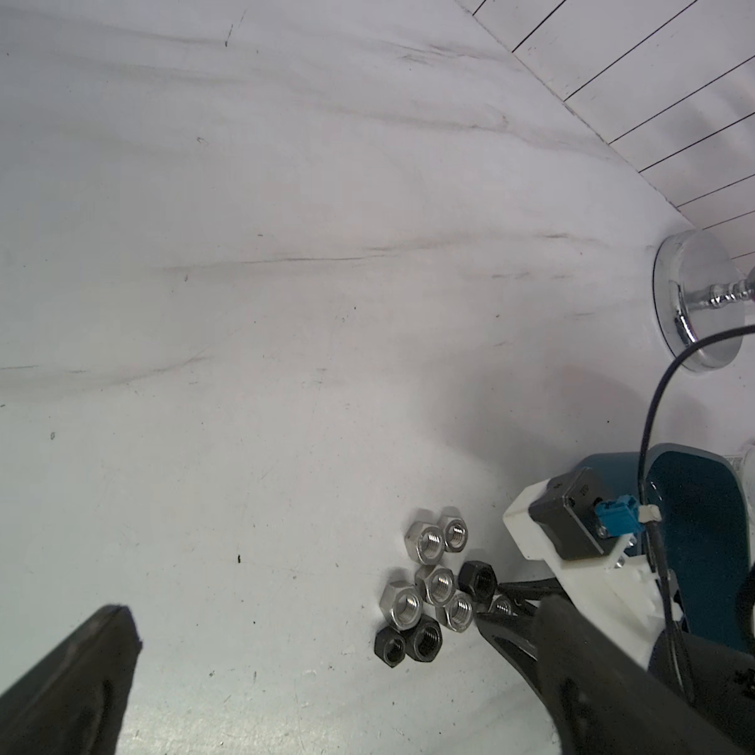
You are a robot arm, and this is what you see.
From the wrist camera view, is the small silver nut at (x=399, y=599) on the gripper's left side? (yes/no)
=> no
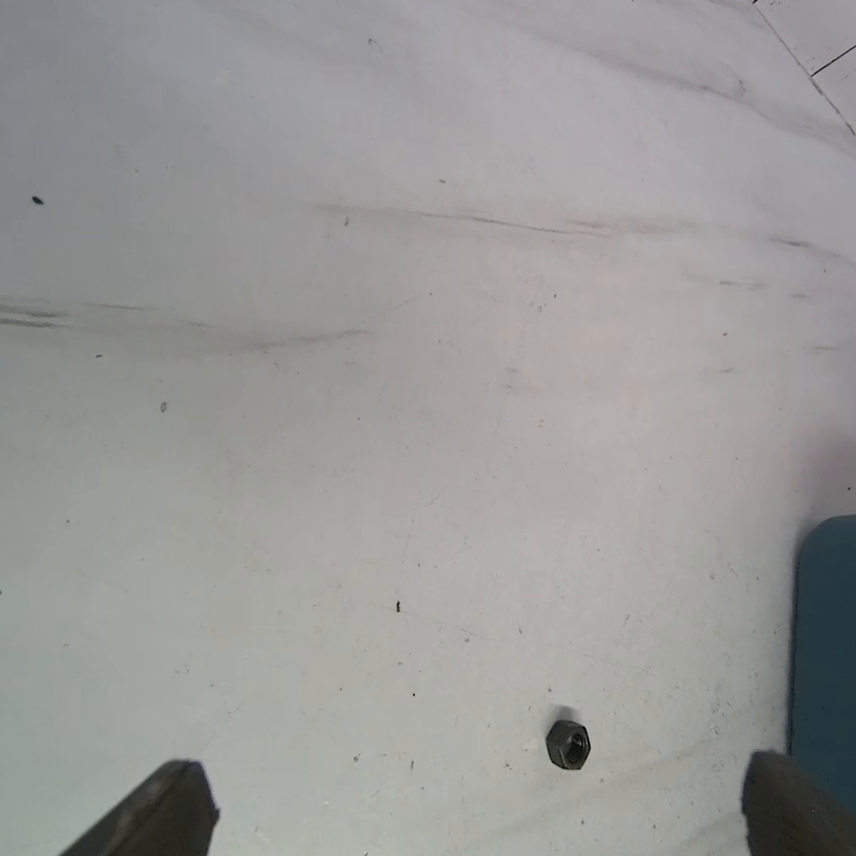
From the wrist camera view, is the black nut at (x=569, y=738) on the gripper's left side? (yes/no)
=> no
